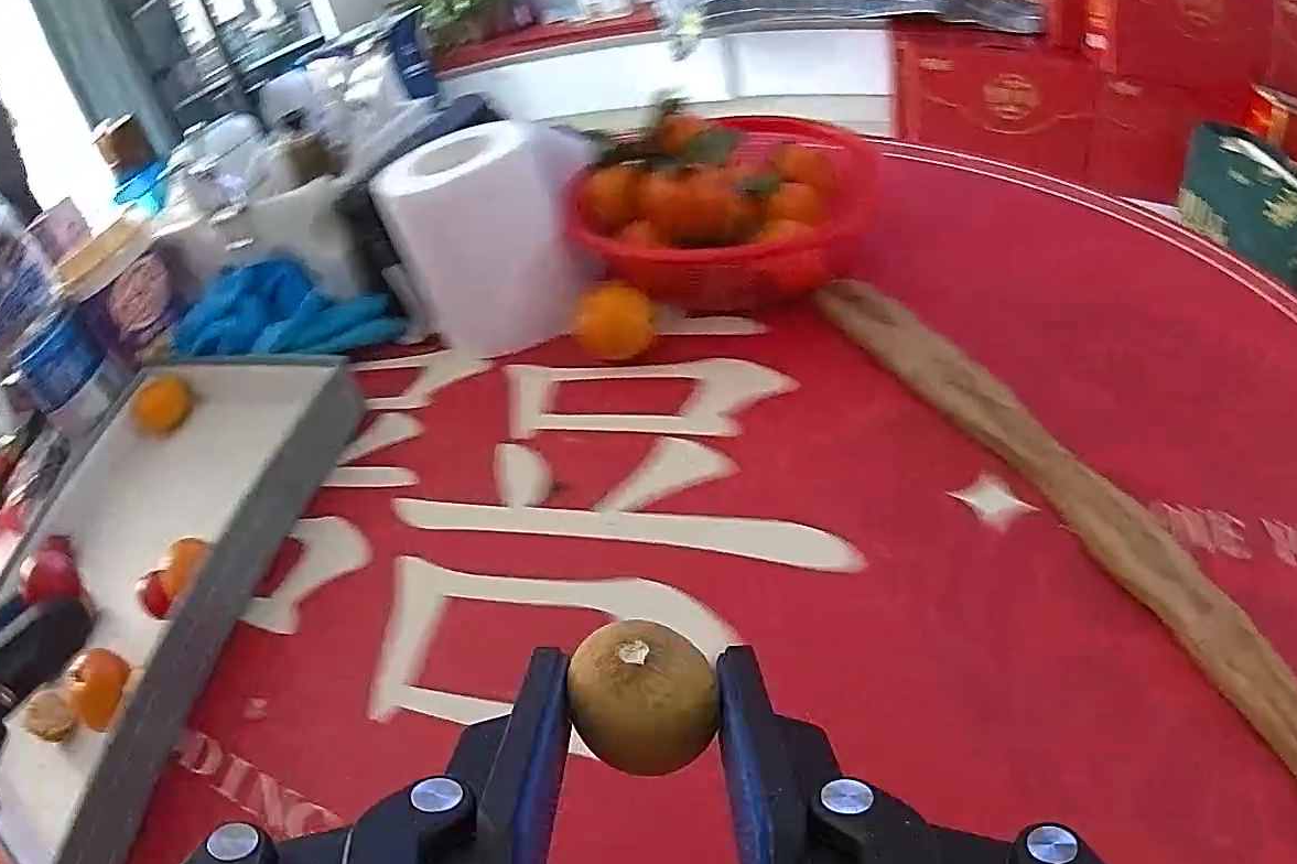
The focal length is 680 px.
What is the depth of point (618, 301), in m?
0.29
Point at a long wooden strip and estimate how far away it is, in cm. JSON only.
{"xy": [1099, 511], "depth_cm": 19.9}
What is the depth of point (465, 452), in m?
0.29
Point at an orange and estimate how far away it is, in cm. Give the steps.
Location: (615, 317)
Opposite edges: (575, 321), (654, 321)
Size in pixels = 654 − 575 = 79 px
True size ≈ 3.5 cm
Depth = focal length × true size / size in pixels = 680 × 3.5 / 79 = 30.1 cm
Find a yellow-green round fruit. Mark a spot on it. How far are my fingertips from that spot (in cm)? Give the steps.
Where the fingertips would meet: at (648, 679), depth ≈ 12.9 cm
Yellow-green round fruit: at (639, 681), depth ≈ 10.4 cm
Ahead = object depth − fingertip depth = 10.4 − 12.9 = -2.5 cm
Right of the fingertips ≈ -0.2 cm
Down from the fingertips ≈ -0.7 cm
Total distance = √(ahead² + right² + down²) = √((-2.5)² + (-0.2)² + (-0.7)²) = 2.6 cm
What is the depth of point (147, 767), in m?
0.20
